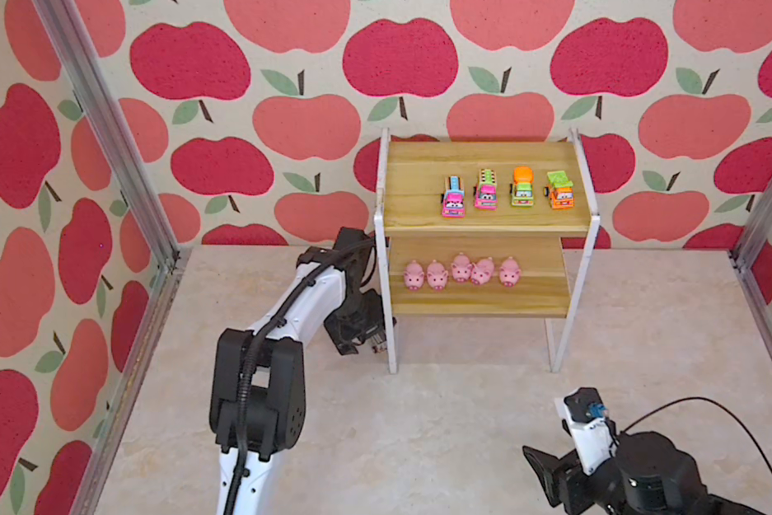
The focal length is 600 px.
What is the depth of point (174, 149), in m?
1.087
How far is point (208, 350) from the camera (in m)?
1.087
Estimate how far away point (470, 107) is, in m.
1.033
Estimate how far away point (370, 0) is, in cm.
90.6
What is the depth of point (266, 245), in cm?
125.9
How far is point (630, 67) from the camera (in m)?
0.985
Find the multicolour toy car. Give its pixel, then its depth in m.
(559, 189), 0.808 m
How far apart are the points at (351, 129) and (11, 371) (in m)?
0.636
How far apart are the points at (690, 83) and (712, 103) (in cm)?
6.8
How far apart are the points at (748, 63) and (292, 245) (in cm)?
88.8
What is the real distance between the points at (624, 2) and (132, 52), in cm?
76.6
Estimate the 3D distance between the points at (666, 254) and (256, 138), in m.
0.830
